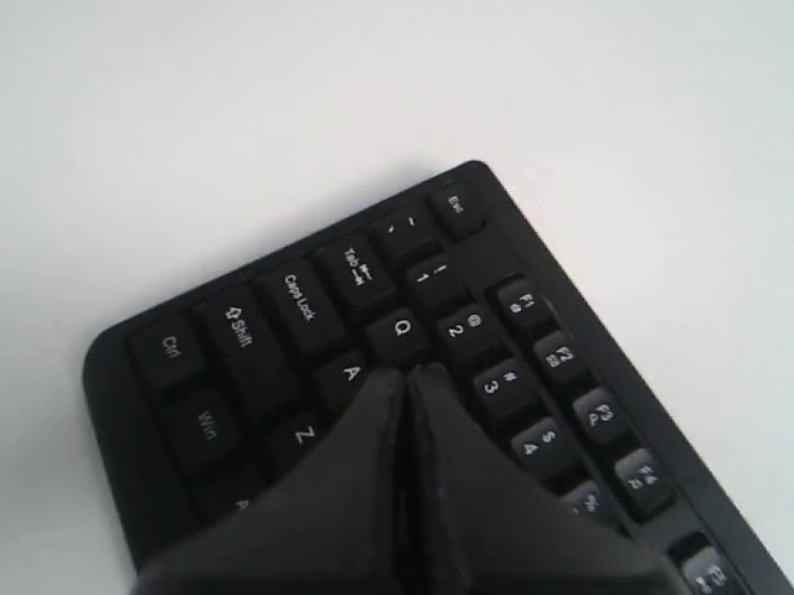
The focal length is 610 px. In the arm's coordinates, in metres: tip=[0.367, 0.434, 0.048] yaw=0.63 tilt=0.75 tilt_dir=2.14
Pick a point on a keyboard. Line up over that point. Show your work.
Keyboard: pixel (214, 389)
Going straight down, the gripper lands at: (383, 472)
Offset right in the image ≈ -0.048 m
Offset up in the image ≈ 0.019 m
Image right, in the arm's axes = (cos(yaw), sin(yaw)) = (cos(0.63), sin(0.63)) = (0.808, 0.589)
Image up, in the arm's axes = (-sin(yaw), cos(yaw)) = (-0.589, 0.808)
Move = offset right × image right + offset up × image up = -0.048 × (0.808, 0.589) + 0.019 × (-0.589, 0.808) = (-0.050, -0.013) m
Target = tip + move = (0.367, 0.434) + (-0.050, -0.013) = (0.317, 0.421) m
Length of the move = √((-0.050)² + (-0.013)²) = 0.052 m
Already lined up (within 0.02 m)? 0.052 ≥ 0.02, so no
